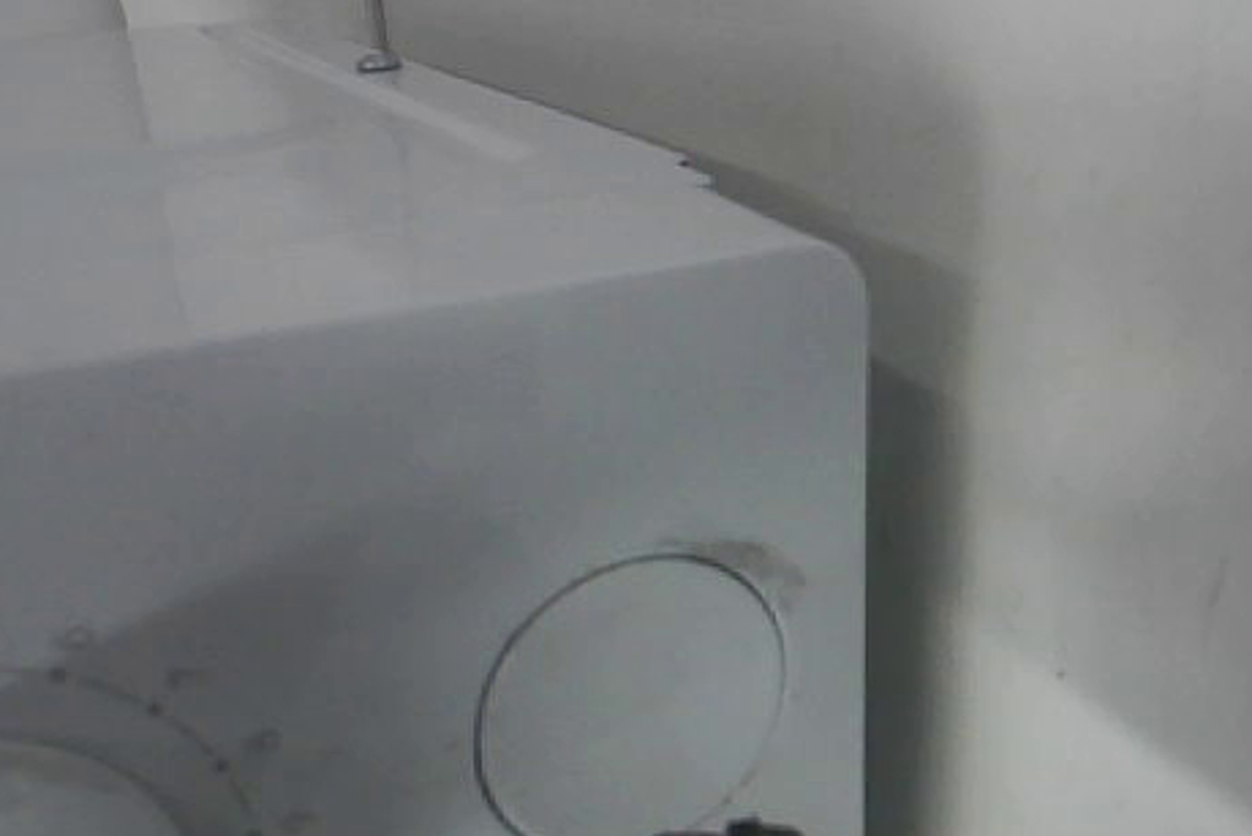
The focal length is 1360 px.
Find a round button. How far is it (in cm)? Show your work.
Position in the image: (632, 698)
Edges: (478, 760), (785, 649)
Apparent size = √((785 - 478)² + (760 - 649)²) = 326 px
True size ≈ 3.4 cm
Distance = focal length × true size / apparent size = 1360 × 3.4 / 326 = 14.2 cm
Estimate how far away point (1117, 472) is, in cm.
13.3
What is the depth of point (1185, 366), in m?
0.12
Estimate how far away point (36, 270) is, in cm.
12.7
